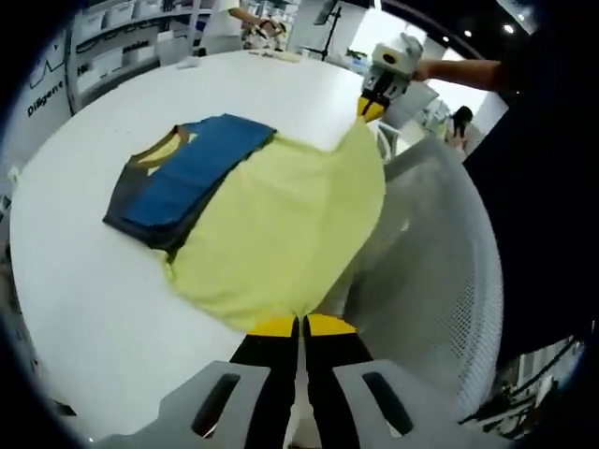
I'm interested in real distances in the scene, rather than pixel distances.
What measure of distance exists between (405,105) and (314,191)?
37.02 inches

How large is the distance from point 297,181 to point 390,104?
0.22 metres

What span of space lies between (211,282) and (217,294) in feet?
0.05

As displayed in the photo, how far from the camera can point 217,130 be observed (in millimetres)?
339

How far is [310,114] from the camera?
19.68 inches

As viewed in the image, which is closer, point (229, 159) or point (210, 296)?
point (210, 296)

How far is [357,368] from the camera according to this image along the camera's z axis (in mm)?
55

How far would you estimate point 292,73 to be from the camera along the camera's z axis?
0.80m

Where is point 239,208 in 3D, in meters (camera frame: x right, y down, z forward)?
(-0.088, -0.021, 0.260)

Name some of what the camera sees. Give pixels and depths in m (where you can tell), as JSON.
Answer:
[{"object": "table", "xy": [84, 272]}, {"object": "mesh chair", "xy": [426, 272]}, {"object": "garment", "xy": [281, 228], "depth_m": 0.260}]

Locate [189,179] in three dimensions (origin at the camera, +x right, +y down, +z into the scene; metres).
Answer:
(-0.172, -0.067, 0.260)

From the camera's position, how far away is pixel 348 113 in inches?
23.41

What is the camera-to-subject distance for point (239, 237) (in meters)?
0.24

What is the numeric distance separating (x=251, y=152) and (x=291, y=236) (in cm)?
18.0

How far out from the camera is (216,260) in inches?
8.29

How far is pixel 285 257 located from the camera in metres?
0.24

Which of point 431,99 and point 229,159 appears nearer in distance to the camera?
point 229,159

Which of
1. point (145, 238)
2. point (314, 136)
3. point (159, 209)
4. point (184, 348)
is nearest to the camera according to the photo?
point (184, 348)
